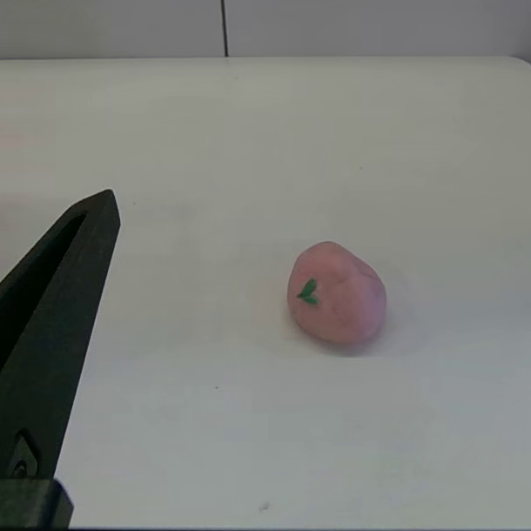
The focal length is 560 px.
<question>The peach seen at x=336, y=292 width (cm)? Just the number.</question>
<answer>6.5</answer>
